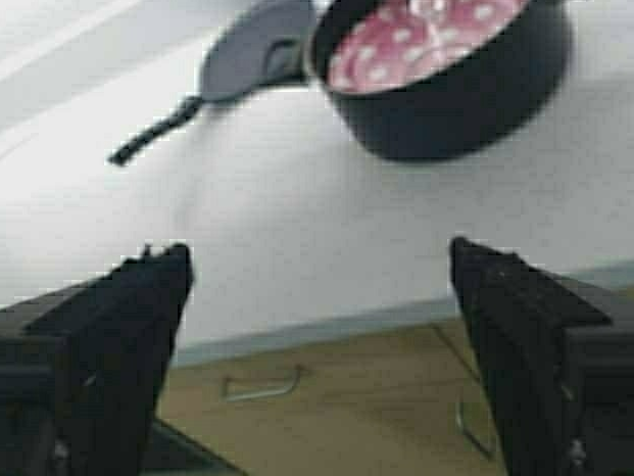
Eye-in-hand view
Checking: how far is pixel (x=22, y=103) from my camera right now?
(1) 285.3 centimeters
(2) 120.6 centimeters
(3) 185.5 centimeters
(2) 120.6 centimeters
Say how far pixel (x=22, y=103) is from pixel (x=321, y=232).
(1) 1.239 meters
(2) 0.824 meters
(2) 0.824 meters
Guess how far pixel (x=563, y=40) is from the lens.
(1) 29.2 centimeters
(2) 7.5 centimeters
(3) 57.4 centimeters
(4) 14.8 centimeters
(3) 57.4 centimeters
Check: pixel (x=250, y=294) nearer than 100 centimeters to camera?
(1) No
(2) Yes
(2) Yes
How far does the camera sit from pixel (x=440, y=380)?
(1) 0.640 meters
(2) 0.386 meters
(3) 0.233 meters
(1) 0.640 meters
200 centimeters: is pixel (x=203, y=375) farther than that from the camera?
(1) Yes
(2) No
(2) No
